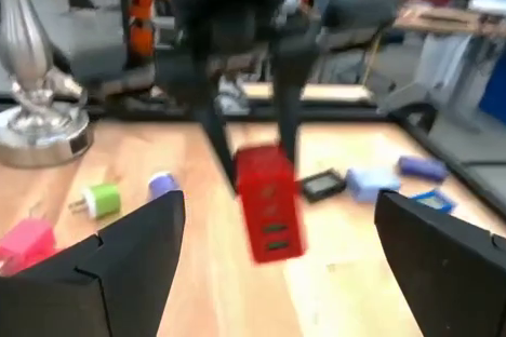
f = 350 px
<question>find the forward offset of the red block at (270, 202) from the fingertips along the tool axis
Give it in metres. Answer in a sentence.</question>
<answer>Counting only the direction the gripper points, the red block at (270, 202) is ahead of the jaw tips by 0.053 m.</answer>
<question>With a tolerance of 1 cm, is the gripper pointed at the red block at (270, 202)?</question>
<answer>no</answer>
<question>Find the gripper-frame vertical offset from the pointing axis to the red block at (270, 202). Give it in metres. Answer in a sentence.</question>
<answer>The up/down offset of the red block at (270, 202) from the tool axis, in gripper coordinates, is 0.031 m down.</answer>
